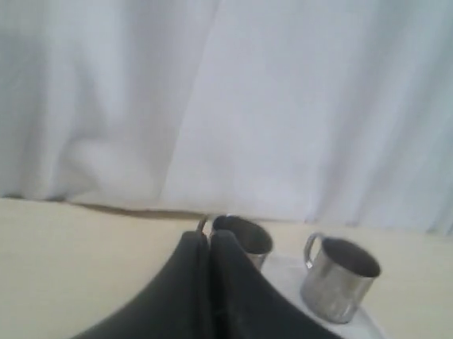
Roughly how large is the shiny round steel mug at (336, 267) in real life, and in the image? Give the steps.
Real size ≈ 10.9 cm
Endpoints: (310, 309), (352, 242)
Size in the image = √((352 - 310)² + (309 - 242)²) = 79 px
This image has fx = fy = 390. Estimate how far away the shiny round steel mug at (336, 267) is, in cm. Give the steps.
Distance = focal length × real size / size in the image = 390 × 10.9 / 79 = 53.8 cm
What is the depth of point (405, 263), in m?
0.746
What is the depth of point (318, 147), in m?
0.673
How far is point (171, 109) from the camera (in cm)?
56.1
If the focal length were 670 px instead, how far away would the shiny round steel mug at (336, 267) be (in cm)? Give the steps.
Distance = focal length × real size / size in the image = 670 × 10.9 / 79 = 92.4 cm
